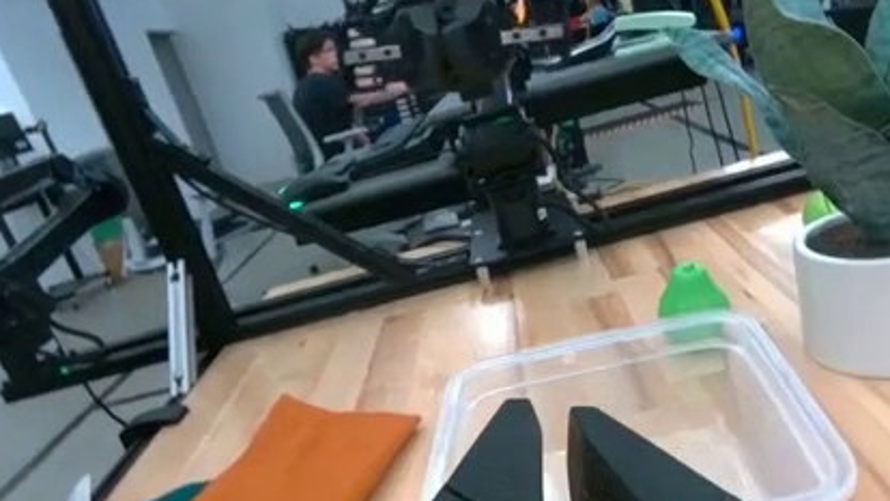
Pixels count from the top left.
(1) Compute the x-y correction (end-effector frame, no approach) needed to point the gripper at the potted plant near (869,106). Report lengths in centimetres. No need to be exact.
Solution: Aligning the claw with the potted plant near (869,106) in the end effector's frame takes 19 cm to the right and 3 cm up.
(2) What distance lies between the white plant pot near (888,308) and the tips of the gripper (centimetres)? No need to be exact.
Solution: The gap between the jaw tips and the white plant pot near (888,308) is about 35 cm.
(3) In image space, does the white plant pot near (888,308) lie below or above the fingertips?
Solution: The white plant pot near (888,308) appears above the fingertips in the image.
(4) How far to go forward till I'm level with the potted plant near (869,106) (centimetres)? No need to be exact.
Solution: Only counting the approach direction, the potted plant near (869,106) is forward of the fingertip plane by 27 cm.
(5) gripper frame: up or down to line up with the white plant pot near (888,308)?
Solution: To aim directly at the white plant pot near (888,308), the end effector must shift, in its own frame, down.
